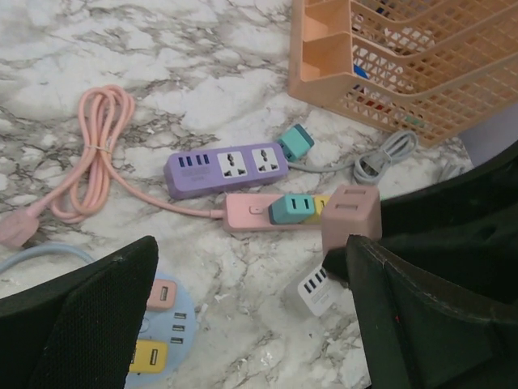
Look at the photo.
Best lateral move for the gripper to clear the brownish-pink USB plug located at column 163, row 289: right.
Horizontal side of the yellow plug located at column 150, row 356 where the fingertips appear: right
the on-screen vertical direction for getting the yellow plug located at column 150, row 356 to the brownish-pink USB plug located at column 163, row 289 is up
